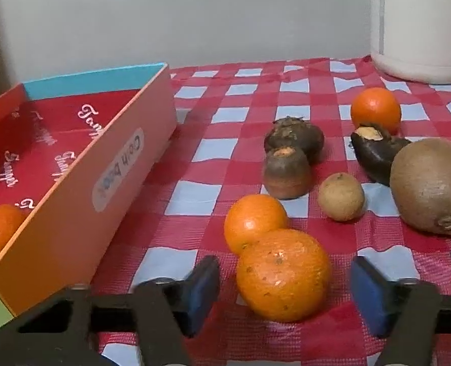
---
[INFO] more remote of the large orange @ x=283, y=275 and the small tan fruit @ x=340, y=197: The small tan fruit
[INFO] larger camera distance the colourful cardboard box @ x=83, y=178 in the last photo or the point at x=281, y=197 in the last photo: The point at x=281, y=197 in the last photo
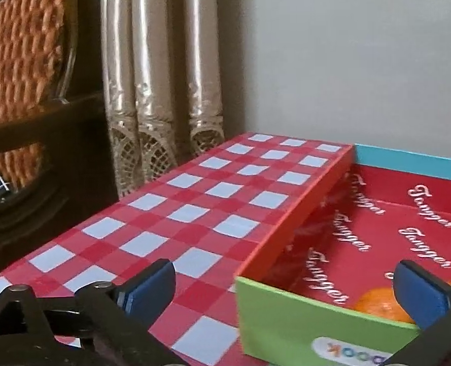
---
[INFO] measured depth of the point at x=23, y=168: 745 mm
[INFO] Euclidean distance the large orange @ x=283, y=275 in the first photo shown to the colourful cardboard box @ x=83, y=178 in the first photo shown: 110 mm
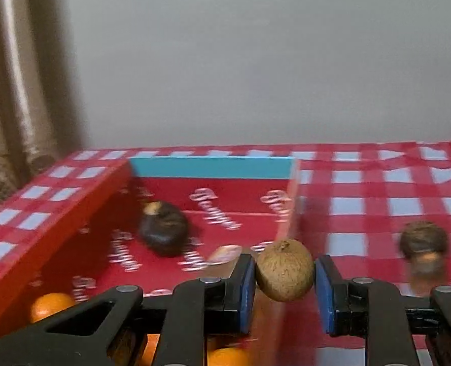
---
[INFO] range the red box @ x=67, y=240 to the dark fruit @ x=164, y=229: 80 mm
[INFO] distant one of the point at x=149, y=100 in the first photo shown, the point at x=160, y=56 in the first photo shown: The point at x=160, y=56 in the first photo shown
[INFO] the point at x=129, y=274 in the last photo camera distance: 294 mm
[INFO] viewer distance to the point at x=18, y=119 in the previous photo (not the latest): 557 mm
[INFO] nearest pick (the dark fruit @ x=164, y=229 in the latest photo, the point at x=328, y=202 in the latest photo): The dark fruit @ x=164, y=229 in the latest photo
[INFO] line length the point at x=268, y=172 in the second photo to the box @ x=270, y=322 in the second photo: 298 mm
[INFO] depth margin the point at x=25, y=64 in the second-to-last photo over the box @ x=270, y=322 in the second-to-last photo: 553 mm
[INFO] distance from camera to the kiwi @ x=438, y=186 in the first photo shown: 162 mm
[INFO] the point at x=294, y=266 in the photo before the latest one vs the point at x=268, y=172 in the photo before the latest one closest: The point at x=294, y=266 in the photo before the latest one
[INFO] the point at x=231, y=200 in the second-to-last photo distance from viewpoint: 395 mm
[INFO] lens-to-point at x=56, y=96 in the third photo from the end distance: 341 mm
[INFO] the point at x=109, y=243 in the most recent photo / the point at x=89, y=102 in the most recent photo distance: 387 mm
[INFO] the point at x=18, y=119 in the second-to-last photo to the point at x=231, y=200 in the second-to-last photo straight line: 407 mm
